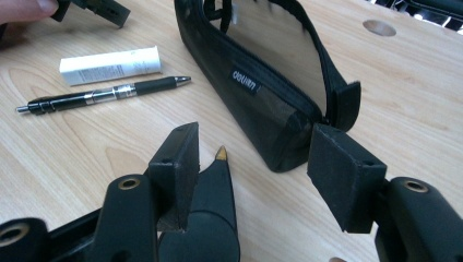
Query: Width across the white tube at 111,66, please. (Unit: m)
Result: 0.027 meters
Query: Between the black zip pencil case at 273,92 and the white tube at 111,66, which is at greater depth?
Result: the white tube
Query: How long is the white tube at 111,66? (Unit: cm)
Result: 8.9 centimeters
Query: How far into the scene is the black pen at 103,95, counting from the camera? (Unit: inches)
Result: 8.4 inches
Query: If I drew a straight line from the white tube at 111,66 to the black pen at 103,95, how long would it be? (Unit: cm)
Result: 3.1 centimeters
